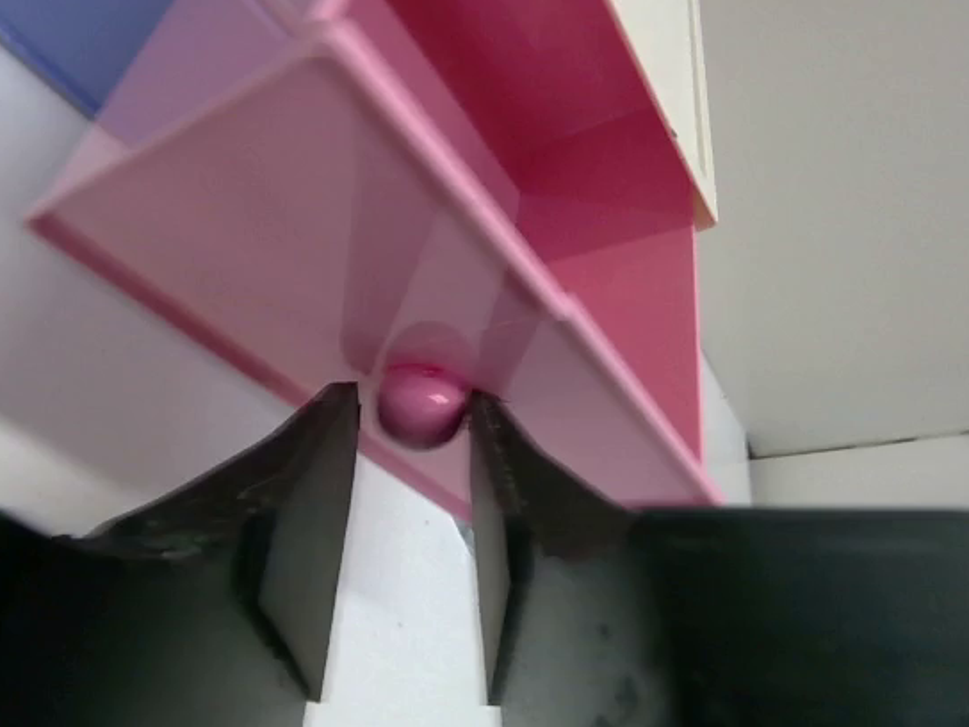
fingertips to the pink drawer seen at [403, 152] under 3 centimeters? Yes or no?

no

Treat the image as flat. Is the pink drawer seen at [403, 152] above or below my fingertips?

above

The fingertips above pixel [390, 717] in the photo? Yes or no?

yes

